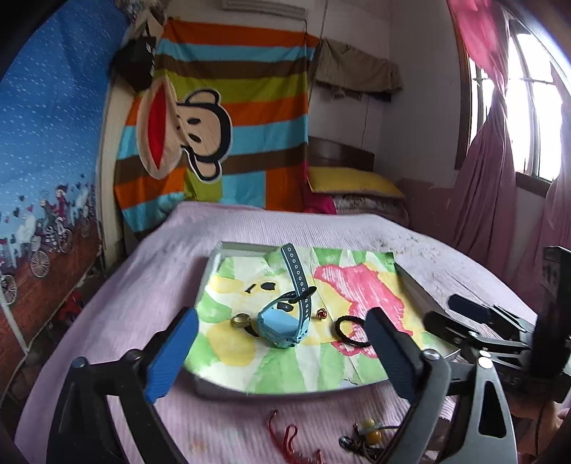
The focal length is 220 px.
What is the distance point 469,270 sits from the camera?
405mm

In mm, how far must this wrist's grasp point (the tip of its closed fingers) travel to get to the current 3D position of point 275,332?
106

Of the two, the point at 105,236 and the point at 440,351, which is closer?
the point at 440,351

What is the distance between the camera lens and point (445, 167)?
1.023 meters

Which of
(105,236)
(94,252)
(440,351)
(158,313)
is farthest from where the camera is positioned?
(105,236)

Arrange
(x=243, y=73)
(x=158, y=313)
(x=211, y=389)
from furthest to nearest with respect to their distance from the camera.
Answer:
(x=243, y=73), (x=158, y=313), (x=211, y=389)

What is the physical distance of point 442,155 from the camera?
1.035 meters

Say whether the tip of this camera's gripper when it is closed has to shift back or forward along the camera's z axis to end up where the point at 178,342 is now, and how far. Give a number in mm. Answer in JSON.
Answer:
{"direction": "back", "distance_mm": 47}

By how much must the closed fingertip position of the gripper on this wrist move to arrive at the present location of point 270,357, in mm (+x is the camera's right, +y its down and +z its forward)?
(-12, 77, 78)

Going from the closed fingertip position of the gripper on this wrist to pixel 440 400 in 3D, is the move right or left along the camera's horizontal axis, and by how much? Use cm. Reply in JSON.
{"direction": "right", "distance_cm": 4.7}

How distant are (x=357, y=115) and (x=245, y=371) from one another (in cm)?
199.2

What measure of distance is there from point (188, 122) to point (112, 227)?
2.670ft

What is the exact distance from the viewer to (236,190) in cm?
137.8

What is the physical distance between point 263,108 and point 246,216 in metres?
1.242

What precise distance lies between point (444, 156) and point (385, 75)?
3.201 ft

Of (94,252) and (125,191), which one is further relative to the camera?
(125,191)

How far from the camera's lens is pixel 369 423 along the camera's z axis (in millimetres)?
147

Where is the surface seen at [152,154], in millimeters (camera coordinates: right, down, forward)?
(-751, -544, 1024)

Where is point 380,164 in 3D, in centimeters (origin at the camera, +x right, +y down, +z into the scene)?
(86.2, -74.3, 168.7)

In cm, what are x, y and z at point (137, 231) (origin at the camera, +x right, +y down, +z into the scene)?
(-87.5, -10.4, 112.1)

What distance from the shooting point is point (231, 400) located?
15.1 centimetres

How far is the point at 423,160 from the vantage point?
1223 millimetres

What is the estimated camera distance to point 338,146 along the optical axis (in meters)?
1.638

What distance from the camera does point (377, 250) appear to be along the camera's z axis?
492mm

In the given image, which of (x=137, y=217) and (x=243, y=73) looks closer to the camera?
(x=137, y=217)

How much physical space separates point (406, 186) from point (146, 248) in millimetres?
1641

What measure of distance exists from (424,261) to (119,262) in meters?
1.592
